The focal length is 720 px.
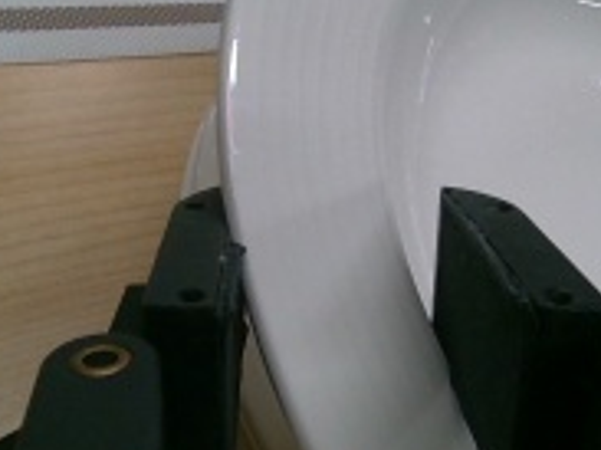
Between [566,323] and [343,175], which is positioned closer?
[566,323]

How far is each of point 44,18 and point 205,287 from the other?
0.17 metres

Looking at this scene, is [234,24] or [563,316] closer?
[563,316]

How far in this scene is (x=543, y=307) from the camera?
0.07 m

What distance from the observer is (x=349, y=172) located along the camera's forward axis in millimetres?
96

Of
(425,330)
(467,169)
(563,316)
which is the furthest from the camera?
(467,169)

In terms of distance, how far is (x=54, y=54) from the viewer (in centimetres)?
20.9

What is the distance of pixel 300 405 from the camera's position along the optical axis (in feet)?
0.27

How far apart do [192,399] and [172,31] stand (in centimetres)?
18.0

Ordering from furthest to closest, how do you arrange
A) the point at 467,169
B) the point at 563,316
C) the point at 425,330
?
the point at 467,169, the point at 425,330, the point at 563,316

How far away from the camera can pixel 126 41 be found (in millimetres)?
222

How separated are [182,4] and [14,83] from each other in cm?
7.2

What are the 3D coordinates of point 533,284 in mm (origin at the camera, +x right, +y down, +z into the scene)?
(24, 6, 75)

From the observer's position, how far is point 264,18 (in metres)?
0.10

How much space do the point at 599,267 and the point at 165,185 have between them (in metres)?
0.11

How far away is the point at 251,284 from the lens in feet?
0.28

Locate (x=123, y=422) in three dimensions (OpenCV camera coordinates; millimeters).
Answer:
(-15, 17, 60)

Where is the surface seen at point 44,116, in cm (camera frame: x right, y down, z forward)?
(-7.1, -3.0, 19.3)

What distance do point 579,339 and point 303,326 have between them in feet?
0.10

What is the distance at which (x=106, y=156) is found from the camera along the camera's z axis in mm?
192

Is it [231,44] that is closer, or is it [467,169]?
[231,44]

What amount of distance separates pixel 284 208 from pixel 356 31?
3.5cm

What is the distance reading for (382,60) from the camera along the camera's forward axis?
0.11 metres
